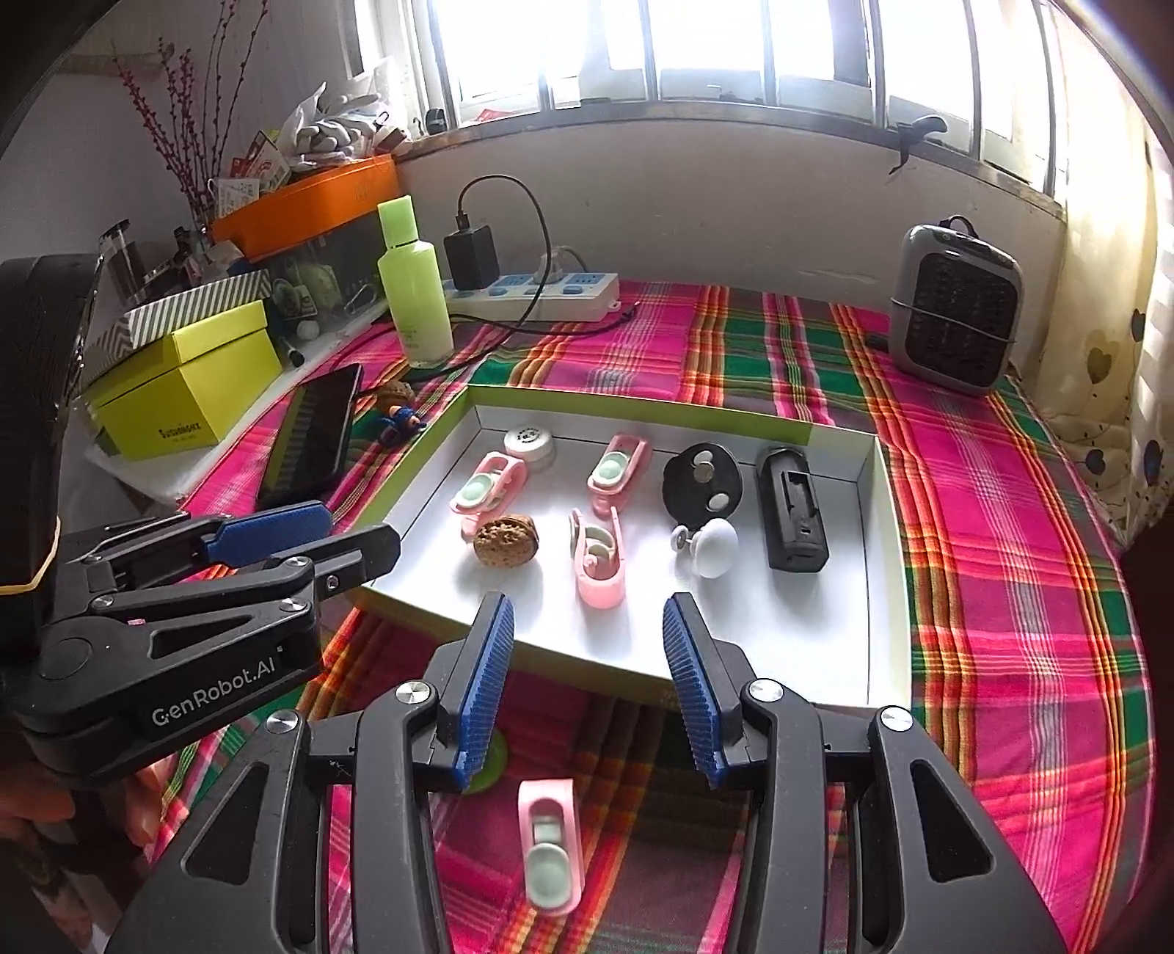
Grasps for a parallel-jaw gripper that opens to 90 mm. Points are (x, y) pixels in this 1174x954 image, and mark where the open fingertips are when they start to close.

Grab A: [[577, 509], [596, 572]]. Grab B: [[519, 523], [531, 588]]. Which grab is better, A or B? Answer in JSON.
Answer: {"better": "B", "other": "misses"}

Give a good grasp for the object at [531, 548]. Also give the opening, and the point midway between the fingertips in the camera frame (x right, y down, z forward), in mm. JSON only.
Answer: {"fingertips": [[467, 569], [555, 540]], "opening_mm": 44, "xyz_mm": [-34, 30, 211]}

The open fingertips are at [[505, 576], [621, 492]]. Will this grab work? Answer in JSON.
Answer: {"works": false, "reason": "blocked"}

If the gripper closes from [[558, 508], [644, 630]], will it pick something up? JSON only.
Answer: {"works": true}

